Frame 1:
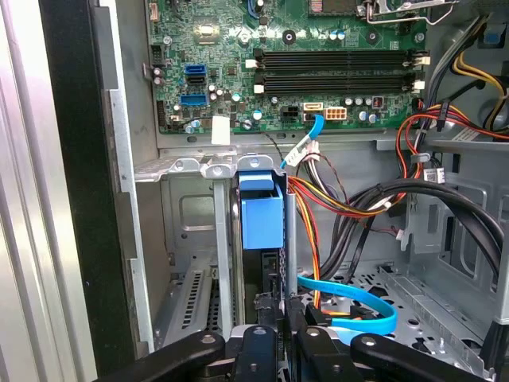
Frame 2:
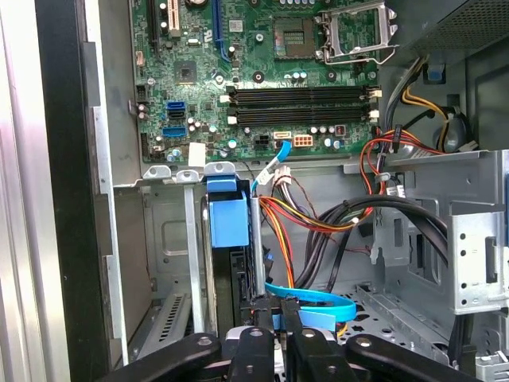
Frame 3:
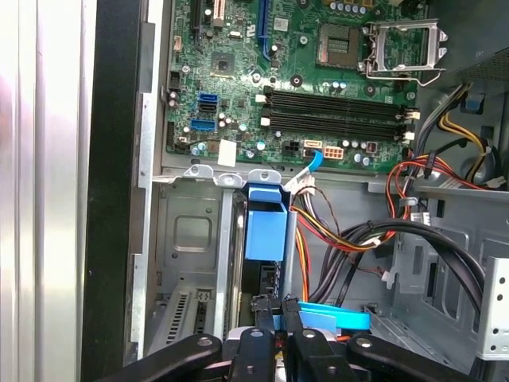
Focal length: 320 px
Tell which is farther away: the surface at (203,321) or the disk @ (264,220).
The surface at (203,321).
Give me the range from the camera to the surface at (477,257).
23.3 centimetres from the camera.
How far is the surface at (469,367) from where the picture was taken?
It's 23.3 centimetres away.
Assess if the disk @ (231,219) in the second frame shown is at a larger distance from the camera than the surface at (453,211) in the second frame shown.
no
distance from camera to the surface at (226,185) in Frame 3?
The camera is 16.6 centimetres from the surface at (226,185) in Frame 3.
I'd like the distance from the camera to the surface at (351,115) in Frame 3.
It's 31.4 centimetres away.
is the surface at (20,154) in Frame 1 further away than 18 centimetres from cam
yes
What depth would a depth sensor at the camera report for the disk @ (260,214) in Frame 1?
About 16.1 centimetres.
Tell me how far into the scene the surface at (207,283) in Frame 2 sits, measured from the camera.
The surface at (207,283) in Frame 2 sits about 18.8 centimetres away.
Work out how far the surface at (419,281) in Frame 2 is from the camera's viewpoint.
It's roughly 28.4 centimetres from the lens.
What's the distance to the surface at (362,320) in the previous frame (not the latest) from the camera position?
28.2 centimetres, roughly.
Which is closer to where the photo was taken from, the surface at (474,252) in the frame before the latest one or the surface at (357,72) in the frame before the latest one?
The surface at (474,252) in the frame before the latest one is nearer the lens.
